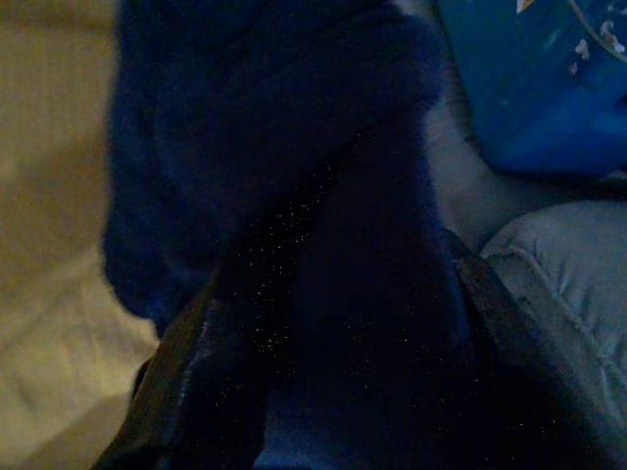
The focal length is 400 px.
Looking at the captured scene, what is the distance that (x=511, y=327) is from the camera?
66 millimetres

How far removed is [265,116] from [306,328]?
0.044 meters

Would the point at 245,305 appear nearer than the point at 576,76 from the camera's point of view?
Yes

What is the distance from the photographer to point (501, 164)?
451 mm

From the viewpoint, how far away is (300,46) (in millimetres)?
79

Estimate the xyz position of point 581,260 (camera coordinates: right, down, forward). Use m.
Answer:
(0.230, 0.026, 0.340)

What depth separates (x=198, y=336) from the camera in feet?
0.206

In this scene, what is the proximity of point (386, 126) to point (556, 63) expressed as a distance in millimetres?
392

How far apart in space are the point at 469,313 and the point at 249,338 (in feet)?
0.125

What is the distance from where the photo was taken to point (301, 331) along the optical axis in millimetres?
79

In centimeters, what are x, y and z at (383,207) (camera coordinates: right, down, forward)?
(1.3, -0.4, 7.2)

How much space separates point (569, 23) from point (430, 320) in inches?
16.20

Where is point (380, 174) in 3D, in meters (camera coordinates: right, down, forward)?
(0.012, -0.010, 0.072)

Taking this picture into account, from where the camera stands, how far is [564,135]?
38.3 cm

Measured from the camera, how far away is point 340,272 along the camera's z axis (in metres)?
0.077

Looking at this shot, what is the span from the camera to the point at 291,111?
78mm

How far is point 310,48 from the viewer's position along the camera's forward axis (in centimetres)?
7.8

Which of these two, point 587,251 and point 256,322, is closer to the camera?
point 256,322

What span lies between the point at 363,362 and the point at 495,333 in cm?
2.4

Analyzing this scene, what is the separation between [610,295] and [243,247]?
34.3cm

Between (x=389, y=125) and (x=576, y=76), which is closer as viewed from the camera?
(x=389, y=125)
